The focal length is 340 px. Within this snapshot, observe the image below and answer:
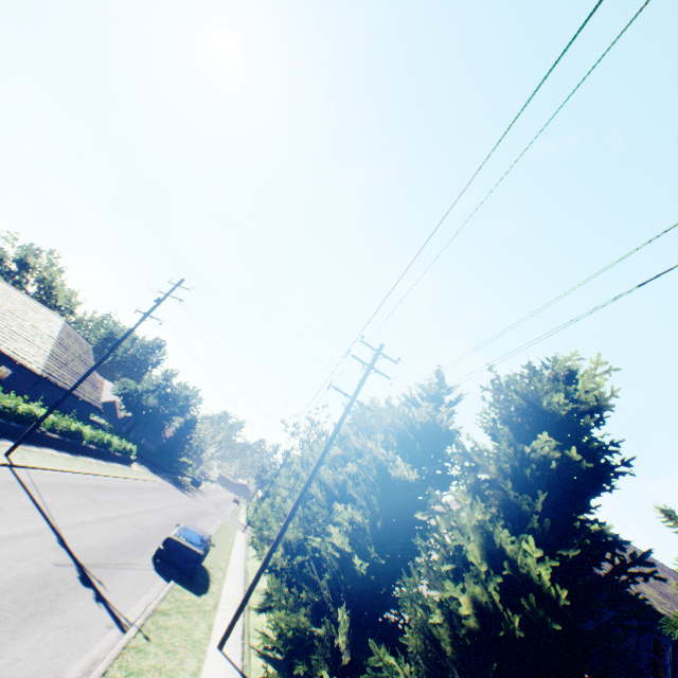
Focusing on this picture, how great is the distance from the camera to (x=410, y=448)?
11.2 metres

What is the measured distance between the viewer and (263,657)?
11.6 metres

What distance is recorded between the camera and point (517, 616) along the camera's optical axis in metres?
4.09

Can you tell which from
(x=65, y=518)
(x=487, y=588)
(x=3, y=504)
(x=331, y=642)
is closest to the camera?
(x=487, y=588)

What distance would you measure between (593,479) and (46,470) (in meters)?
23.1

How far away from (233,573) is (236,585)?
2134mm

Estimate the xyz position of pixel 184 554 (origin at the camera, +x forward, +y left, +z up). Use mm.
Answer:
(13992, 6362, -8898)

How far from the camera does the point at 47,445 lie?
73.9 feet

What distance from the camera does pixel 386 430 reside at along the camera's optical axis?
670 inches

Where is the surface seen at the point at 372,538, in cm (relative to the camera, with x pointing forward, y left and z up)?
(938, -92, -552)

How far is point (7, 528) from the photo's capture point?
32.1ft

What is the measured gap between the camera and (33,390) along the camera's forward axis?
23.0 m

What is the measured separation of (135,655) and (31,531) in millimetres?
5782

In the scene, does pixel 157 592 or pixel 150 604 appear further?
pixel 157 592

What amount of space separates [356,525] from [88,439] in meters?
28.4

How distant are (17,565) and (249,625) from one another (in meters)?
8.91

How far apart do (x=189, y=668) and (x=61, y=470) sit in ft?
52.6

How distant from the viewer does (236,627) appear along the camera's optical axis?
40.6 ft

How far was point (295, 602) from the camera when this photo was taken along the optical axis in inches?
360

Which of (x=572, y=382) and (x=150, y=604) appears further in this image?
(x=150, y=604)

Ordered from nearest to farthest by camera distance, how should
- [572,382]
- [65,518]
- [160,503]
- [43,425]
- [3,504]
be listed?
[572,382] → [3,504] → [65,518] → [43,425] → [160,503]

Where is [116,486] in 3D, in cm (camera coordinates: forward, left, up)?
(2358, 1551, -1028)

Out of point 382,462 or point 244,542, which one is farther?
point 244,542
